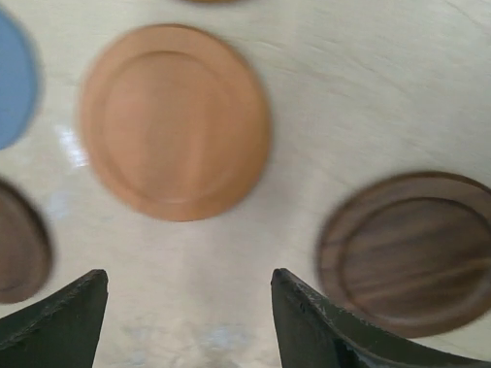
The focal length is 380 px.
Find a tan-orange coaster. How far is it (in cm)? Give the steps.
Location: (176, 111)
Edges: (167, 24), (182, 220)
Apparent span = sqrt((182 - 167)**2 + (220 - 24)**2) = 197 px
Real span ~ 8.8 cm
Depth = focal length * real span / apparent span = 380 * 8.8 / 197 = 17.0 cm
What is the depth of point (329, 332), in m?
0.085
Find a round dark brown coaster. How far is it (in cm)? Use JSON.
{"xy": [416, 251], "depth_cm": 17.8}
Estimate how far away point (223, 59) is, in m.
0.156
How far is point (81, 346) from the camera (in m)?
0.116
